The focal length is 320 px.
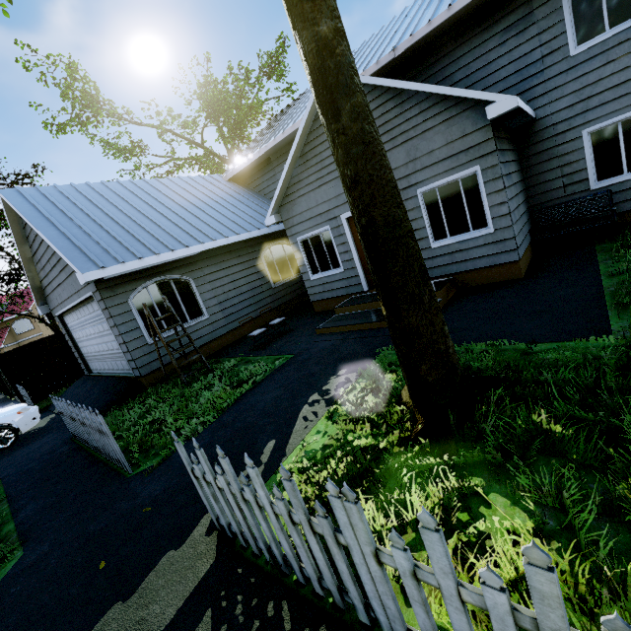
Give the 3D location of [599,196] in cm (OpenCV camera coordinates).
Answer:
(696, -291, 772)

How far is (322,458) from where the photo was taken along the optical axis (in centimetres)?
346

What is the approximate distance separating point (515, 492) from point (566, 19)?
32.7 feet

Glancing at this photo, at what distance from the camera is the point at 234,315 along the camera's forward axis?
35.7 feet

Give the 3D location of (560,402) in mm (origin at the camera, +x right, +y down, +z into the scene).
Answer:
(2377, 846, 3061)

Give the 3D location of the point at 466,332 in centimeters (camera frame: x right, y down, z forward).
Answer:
(249, 28, 520)

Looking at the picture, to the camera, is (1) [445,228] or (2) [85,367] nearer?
(1) [445,228]

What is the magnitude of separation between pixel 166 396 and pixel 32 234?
23.8 feet

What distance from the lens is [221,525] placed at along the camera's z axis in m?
3.09

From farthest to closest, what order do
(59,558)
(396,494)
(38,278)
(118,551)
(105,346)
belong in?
(38,278) > (105,346) > (59,558) > (118,551) > (396,494)

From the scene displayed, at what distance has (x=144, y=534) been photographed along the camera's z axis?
11.3 ft

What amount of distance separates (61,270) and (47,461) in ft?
18.1

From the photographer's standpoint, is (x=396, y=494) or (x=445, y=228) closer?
(x=396, y=494)

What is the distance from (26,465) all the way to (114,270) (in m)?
4.64

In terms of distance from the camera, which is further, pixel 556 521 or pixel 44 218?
pixel 44 218

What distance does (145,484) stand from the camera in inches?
173

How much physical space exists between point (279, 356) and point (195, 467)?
4.72m

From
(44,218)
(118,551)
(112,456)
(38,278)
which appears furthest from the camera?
(38,278)

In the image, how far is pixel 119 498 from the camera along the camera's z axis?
14.1 feet

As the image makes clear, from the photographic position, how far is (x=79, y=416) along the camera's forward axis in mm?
5816

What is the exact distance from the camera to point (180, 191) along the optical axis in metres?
12.2

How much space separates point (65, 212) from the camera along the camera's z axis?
9008mm

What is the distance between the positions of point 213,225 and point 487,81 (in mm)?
8901
